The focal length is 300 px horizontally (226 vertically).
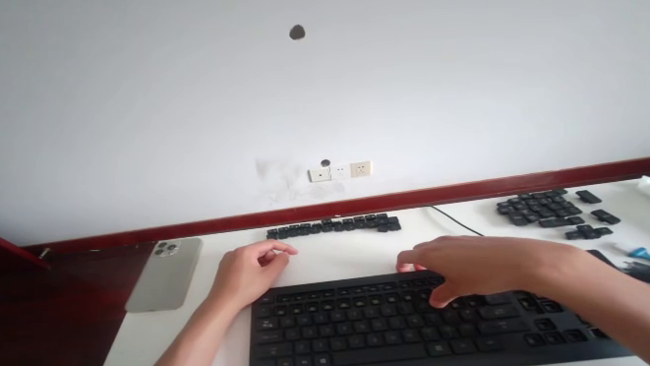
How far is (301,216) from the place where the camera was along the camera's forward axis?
4.726ft

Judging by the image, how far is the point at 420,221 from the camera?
461 millimetres

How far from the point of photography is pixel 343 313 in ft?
1.02

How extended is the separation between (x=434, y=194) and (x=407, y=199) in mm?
134

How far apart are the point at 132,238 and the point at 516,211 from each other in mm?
1924

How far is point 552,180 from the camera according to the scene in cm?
155.1

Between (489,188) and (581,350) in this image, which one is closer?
(581,350)

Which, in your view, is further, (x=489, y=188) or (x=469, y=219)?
(x=489, y=188)

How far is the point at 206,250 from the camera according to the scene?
18.42 inches

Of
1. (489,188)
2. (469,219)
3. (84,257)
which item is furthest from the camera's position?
(84,257)

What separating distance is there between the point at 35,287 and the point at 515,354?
2.35 meters

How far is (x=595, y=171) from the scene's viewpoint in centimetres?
156.4

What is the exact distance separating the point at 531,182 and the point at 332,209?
993 mm

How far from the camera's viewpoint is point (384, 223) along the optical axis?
466 millimetres

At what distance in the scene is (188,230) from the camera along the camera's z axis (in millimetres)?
1642

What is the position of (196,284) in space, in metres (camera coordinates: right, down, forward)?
(-0.187, 0.191, 0.405)

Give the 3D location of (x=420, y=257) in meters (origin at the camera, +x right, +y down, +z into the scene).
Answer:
(0.097, 0.098, 0.297)

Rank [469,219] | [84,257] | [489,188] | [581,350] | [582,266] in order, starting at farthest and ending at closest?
1. [84,257]
2. [489,188]
3. [469,219]
4. [581,350]
5. [582,266]

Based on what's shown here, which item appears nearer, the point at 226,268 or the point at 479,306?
the point at 479,306

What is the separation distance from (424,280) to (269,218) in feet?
4.15

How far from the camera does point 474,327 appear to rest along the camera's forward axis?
0.918 feet

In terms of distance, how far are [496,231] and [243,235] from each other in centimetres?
38.4

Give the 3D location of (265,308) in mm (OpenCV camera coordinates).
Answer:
(-72, 197, 332)
